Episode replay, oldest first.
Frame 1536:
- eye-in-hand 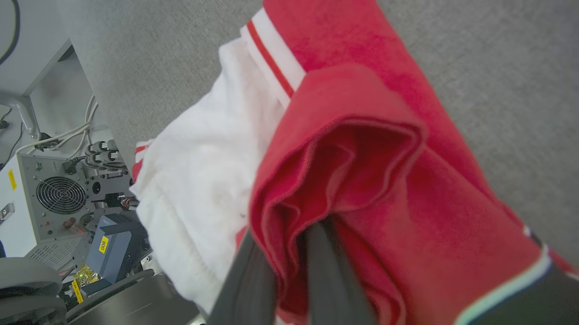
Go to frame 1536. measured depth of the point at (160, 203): 0.13 m
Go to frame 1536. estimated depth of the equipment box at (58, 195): 0.59 m
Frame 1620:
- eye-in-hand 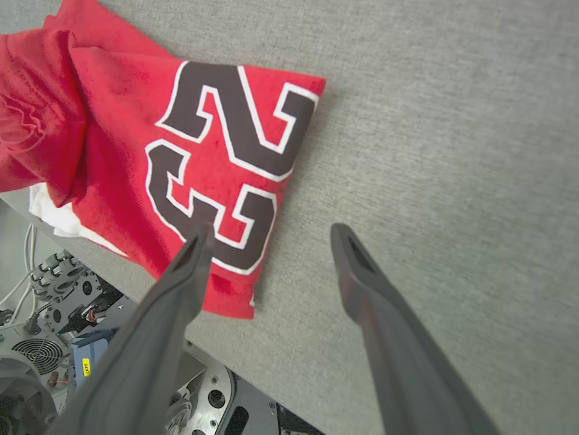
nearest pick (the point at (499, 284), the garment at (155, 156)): the point at (499, 284)
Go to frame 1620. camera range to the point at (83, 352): 0.48 m
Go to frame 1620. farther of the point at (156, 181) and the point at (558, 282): the point at (156, 181)
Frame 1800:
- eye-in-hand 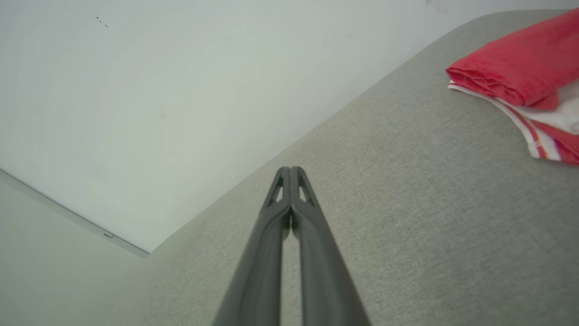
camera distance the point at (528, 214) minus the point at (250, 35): -0.41 m
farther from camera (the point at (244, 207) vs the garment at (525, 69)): the point at (244, 207)
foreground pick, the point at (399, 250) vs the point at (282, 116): the point at (399, 250)
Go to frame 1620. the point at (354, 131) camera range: 0.14 m
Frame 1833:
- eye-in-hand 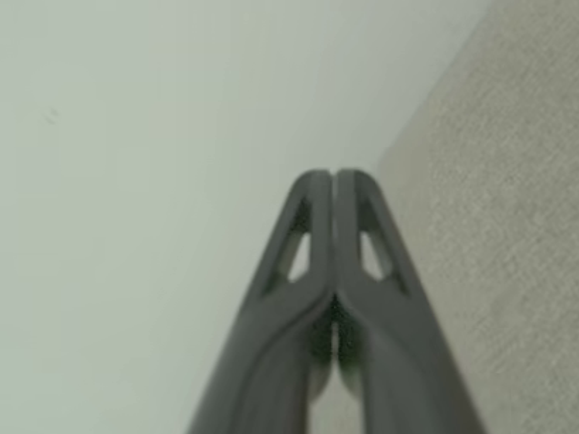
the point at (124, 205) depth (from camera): 0.78 m
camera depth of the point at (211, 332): 0.90 m
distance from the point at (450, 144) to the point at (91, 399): 0.77 m
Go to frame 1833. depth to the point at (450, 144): 0.38 m
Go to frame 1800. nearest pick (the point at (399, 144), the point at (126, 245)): the point at (399, 144)
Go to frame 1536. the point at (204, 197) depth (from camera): 0.12 m
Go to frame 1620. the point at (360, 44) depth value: 0.14 m
